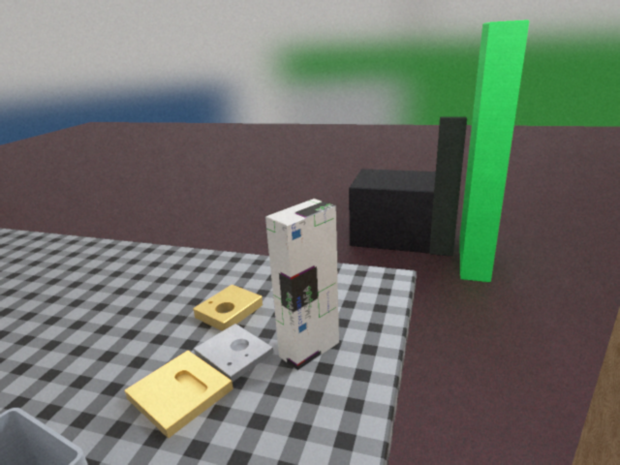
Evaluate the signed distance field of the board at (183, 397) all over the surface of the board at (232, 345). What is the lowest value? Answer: 0.2 inches
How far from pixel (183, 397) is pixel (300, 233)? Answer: 7.9 inches
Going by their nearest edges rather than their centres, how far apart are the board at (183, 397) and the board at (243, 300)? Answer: 2.2 inches
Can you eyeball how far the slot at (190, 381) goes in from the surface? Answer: 0.2 inches
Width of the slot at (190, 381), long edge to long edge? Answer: 0.6 inches
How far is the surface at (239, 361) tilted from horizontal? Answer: 1 degree
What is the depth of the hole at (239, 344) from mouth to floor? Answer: 0.3 inches
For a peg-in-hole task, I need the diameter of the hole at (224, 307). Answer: 1.0 inches
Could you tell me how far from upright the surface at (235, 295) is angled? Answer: 90 degrees
